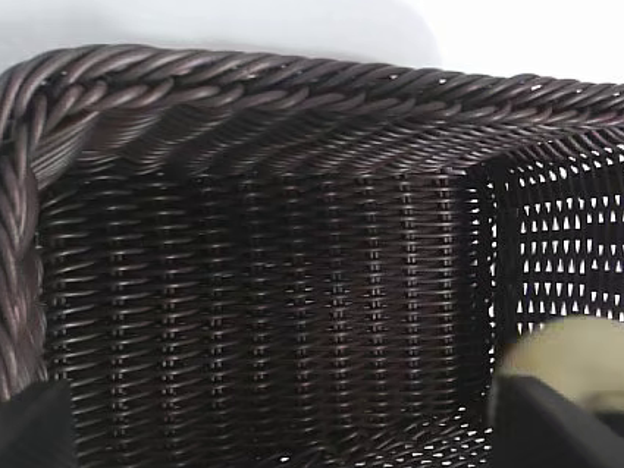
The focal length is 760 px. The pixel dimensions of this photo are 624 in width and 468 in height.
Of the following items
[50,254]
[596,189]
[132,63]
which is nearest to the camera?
[132,63]

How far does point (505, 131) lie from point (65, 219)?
15.8cm

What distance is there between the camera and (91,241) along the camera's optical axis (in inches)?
10.62

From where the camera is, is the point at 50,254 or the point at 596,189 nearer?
the point at 50,254

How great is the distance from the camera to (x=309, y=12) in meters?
0.32

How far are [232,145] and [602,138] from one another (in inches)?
5.79

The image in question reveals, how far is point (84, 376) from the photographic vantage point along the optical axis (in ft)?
0.88

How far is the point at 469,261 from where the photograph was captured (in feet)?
1.19

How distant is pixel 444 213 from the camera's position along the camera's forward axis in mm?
355

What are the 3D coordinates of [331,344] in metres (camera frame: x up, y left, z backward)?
(-0.048, -0.008, -0.326)

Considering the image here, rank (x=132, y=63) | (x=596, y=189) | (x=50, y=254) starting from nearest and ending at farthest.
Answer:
1. (x=132, y=63)
2. (x=50, y=254)
3. (x=596, y=189)

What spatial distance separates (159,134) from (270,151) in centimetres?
6.0

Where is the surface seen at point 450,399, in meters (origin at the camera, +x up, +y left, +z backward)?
(-0.079, -0.065, -0.361)

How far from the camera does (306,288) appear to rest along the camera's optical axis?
0.32m

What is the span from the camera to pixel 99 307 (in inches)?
10.69

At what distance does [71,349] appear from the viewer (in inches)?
10.50

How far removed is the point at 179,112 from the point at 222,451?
0.15m

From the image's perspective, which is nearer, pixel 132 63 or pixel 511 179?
pixel 132 63

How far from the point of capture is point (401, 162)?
0.32 metres

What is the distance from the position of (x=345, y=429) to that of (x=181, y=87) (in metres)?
0.19

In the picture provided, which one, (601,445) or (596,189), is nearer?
(601,445)

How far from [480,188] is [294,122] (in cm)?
16.2

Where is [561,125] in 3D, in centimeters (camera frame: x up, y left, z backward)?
(3.8, -8.6, -26.8)
